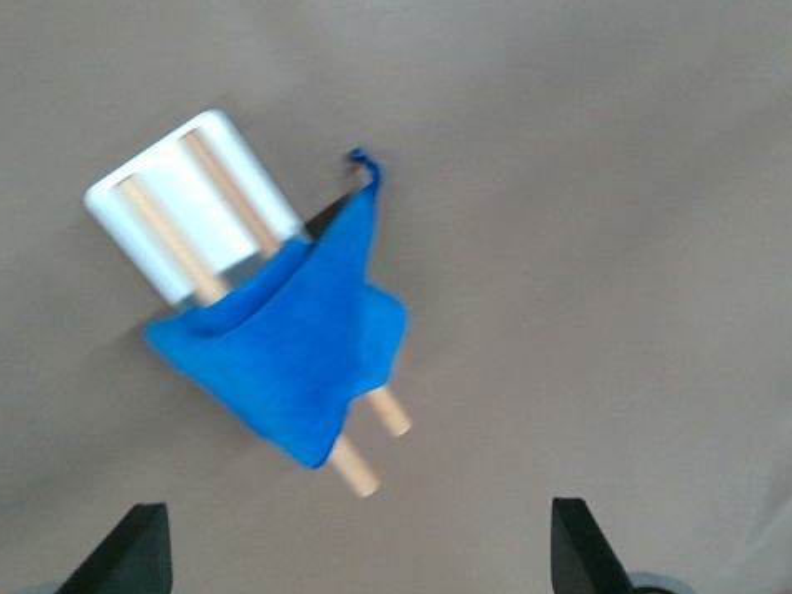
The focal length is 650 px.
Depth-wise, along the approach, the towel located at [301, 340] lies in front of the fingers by 0.20 m.
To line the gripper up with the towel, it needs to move 0.05 m left.
